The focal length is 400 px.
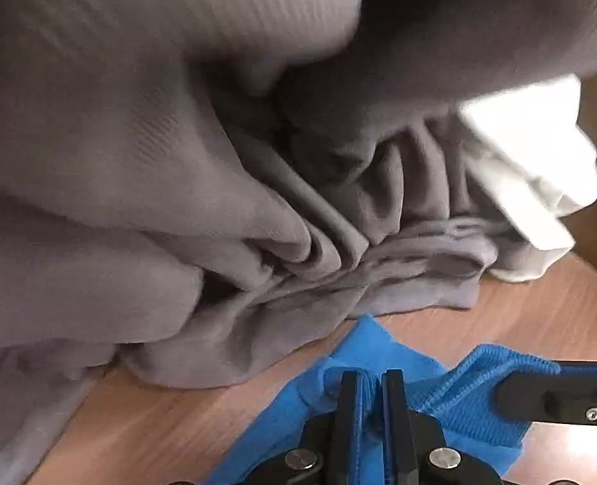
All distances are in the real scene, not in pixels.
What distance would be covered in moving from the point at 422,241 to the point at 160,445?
0.18 meters

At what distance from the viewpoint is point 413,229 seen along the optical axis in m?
0.21

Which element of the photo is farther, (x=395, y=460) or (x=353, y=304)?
(x=353, y=304)

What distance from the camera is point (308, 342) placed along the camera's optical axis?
0.712ft

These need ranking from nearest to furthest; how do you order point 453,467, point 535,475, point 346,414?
point 453,467
point 346,414
point 535,475

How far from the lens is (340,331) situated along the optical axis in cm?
22.8

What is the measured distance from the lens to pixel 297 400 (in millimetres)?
170

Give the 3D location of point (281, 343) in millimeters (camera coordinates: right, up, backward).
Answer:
(-10, -55, -213)

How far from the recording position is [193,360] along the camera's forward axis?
0.629ft

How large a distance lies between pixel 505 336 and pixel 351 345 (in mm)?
112

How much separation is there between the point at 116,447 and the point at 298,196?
166mm

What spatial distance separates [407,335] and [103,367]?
18.7cm

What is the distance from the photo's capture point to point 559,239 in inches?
8.31

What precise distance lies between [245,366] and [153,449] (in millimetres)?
72

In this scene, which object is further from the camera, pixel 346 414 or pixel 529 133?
pixel 529 133

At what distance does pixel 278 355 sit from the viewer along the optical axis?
0.694 ft

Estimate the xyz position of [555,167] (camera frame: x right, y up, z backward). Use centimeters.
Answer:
(15.7, 5.1, -20.5)

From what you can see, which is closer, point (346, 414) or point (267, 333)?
point (346, 414)

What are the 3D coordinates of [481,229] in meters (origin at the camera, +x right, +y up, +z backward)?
(0.112, 0.010, -0.224)

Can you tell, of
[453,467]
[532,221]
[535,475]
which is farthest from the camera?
[532,221]

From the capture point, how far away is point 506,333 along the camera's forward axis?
22.7 centimetres

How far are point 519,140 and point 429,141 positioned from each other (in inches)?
2.32

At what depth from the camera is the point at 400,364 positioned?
0.19m
